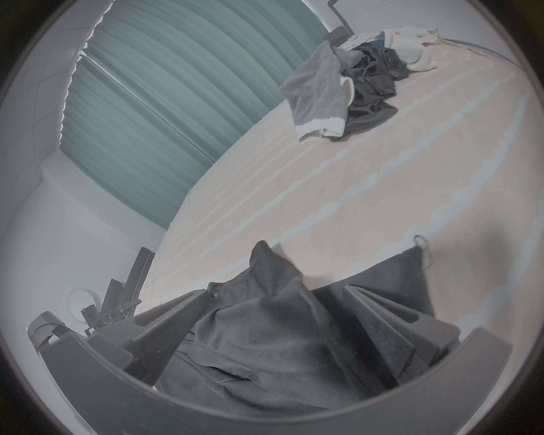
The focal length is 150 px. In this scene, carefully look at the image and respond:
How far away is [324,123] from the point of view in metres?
0.210

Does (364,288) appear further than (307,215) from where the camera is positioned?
No

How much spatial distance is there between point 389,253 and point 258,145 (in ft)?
1.765

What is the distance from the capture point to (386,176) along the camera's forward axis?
0.126 m

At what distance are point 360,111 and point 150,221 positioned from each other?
9.467 ft

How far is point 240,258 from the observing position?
215 millimetres

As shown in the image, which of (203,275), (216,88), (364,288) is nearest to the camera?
(364,288)

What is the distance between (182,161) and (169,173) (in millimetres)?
270

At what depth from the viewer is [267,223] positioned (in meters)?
0.219

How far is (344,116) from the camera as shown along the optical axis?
0.589 feet

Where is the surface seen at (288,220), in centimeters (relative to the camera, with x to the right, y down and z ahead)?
(2.1, 0.3, 19.3)

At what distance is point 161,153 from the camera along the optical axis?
1350 millimetres

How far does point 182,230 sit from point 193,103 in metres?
1.268

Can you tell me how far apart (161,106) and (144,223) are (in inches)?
71.68

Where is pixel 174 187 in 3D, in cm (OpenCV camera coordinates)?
(-127.7, -40.3, 168.3)

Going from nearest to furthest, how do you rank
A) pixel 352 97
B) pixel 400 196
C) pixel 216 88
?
1. pixel 400 196
2. pixel 352 97
3. pixel 216 88

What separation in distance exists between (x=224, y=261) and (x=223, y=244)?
0.045 m

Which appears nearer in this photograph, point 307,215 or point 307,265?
point 307,265

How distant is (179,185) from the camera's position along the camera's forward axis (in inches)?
66.15

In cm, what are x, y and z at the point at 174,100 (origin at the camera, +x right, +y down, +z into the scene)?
(-92.8, -112.4, 100.1)

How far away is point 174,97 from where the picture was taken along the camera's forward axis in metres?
0.979

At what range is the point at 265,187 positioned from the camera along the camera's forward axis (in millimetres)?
286

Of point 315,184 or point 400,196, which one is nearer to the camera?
point 400,196
